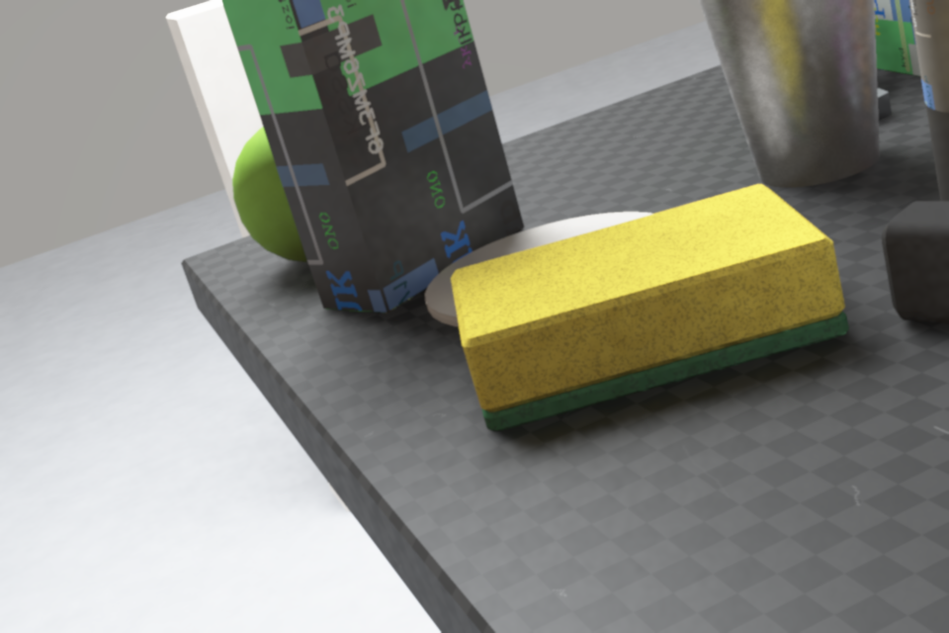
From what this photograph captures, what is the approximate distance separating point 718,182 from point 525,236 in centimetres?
8.7

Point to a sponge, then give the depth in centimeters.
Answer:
[645,305], 37.3 centimeters

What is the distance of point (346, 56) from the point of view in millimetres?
491

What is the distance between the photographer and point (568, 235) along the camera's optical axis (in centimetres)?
52.8

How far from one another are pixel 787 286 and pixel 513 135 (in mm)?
4019

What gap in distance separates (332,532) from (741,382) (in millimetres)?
1744

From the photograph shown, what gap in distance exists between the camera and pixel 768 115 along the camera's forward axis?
510mm

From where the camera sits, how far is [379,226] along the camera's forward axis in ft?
1.66

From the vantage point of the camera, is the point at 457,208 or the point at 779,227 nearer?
the point at 779,227

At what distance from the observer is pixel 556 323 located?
0.37m

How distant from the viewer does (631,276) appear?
15.20 inches

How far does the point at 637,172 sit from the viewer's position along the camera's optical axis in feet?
1.98

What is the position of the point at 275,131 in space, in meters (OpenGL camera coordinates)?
(-0.078, 0.072, -0.507)

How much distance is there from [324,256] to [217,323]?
116mm

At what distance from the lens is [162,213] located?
15.515ft

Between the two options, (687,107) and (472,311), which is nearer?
(472,311)

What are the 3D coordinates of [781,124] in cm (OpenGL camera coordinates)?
(12.0, 7.5, -50.9)
